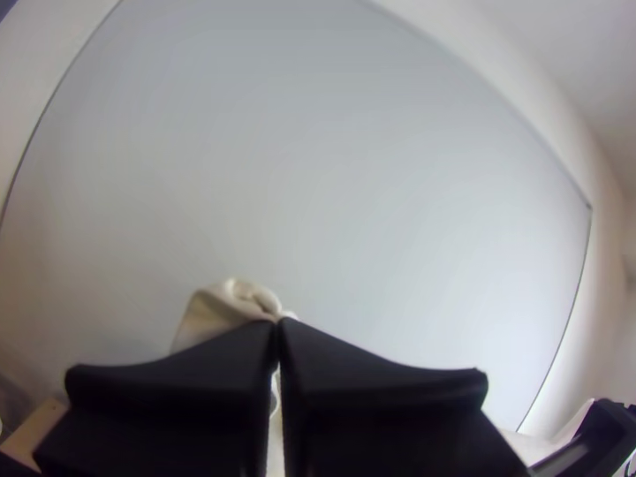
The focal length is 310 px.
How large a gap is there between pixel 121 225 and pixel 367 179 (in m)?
0.536

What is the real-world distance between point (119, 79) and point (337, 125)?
52.8cm

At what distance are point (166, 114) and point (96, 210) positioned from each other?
259 mm

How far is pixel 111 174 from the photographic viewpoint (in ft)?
1.740

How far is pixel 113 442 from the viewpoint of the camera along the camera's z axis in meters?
0.029

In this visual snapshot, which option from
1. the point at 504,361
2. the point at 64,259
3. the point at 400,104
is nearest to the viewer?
the point at 64,259

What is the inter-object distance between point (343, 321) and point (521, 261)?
603mm

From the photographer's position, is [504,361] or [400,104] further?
[504,361]

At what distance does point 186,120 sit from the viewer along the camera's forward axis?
22.47 inches

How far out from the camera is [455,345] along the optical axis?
72.2 centimetres

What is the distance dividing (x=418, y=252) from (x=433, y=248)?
45 millimetres

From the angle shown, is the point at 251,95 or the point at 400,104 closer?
the point at 251,95

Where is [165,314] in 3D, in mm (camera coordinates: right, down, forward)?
(-308, 158, 554)

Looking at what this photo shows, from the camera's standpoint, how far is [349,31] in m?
0.661

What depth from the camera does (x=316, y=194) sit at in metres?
0.632

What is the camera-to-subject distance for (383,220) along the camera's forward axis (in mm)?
668

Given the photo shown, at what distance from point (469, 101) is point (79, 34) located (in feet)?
3.666

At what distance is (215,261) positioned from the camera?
1.904ft

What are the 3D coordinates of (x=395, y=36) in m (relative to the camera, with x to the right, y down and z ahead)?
(0.234, -0.554, 0.694)

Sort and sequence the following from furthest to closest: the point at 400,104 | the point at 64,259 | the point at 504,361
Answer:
1. the point at 504,361
2. the point at 400,104
3. the point at 64,259

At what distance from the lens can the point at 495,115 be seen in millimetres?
773

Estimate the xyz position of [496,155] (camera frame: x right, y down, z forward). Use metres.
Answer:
(0.535, -0.242, 0.765)

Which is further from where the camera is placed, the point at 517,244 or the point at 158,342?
the point at 517,244
